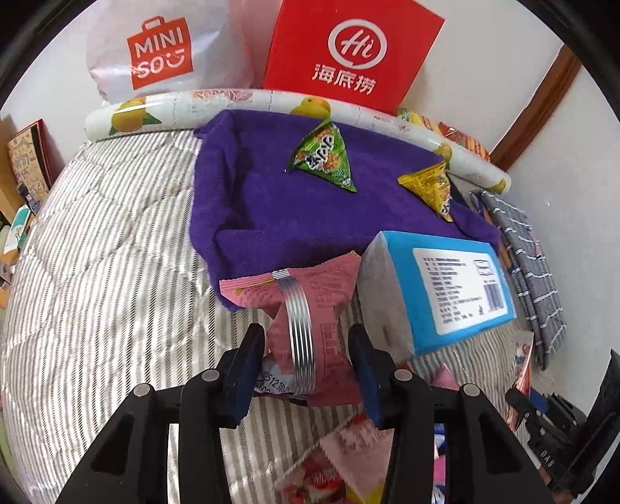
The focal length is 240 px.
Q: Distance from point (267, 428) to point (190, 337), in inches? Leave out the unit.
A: 3.2
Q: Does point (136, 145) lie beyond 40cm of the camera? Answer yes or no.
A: no
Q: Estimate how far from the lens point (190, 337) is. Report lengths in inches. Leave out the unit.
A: 5.8
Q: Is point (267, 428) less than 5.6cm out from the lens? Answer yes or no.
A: no
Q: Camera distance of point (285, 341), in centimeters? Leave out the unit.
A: 9.2
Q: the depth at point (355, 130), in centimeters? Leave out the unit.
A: 29.1
